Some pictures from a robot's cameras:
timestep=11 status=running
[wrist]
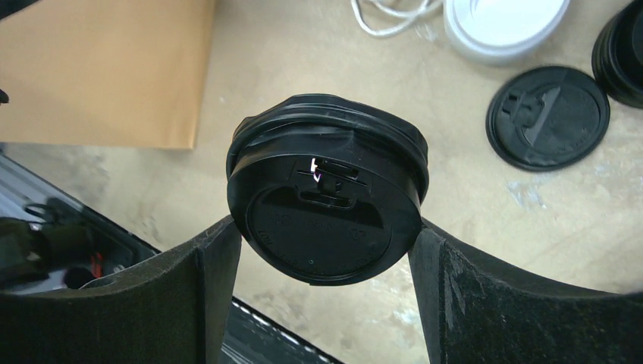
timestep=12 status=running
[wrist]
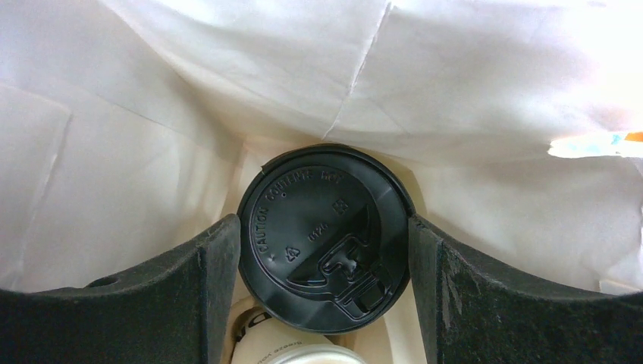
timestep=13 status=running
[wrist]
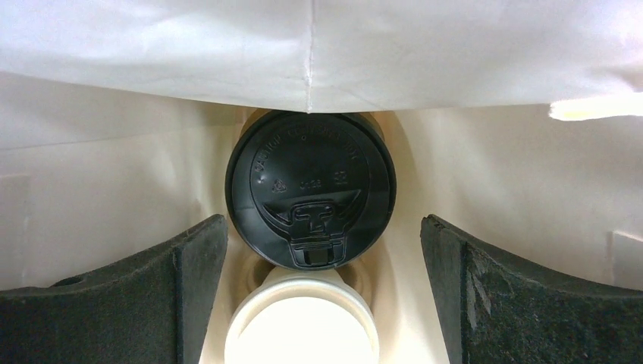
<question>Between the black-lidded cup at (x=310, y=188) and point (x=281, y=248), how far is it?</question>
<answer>1.3 inches.</answer>
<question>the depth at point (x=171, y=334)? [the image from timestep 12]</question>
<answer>3.1 inches.</answer>
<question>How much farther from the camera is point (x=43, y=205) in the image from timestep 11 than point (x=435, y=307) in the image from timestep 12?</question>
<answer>16.3 inches.</answer>
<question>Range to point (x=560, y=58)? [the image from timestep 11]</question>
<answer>10.9 inches.</answer>
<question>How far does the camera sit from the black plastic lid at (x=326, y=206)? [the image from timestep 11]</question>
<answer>4.7 inches.</answer>
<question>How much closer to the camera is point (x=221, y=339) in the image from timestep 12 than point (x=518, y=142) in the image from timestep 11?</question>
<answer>6.3 inches.</answer>
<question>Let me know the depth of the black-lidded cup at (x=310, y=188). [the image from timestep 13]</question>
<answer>6.2 inches.</answer>
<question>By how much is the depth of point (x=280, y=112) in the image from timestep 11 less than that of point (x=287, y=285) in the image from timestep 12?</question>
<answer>1.7 inches.</answer>
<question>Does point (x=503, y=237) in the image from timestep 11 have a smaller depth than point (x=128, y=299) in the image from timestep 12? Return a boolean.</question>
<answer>False</answer>
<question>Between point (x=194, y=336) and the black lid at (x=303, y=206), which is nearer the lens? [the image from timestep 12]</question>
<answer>Point (x=194, y=336).</answer>
